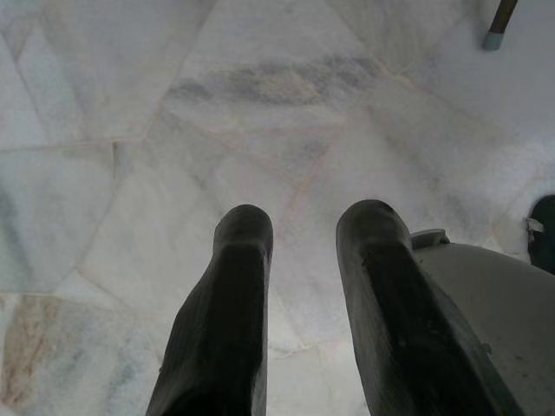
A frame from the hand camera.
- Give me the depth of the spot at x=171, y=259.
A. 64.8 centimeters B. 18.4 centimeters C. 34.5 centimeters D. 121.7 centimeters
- A
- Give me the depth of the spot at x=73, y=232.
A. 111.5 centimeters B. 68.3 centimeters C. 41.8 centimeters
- B
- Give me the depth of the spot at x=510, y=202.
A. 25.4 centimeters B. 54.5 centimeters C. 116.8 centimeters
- B
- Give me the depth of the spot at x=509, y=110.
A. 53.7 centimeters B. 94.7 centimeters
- A
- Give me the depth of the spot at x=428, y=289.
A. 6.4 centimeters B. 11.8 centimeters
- A
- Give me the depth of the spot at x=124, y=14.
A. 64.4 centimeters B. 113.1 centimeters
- A
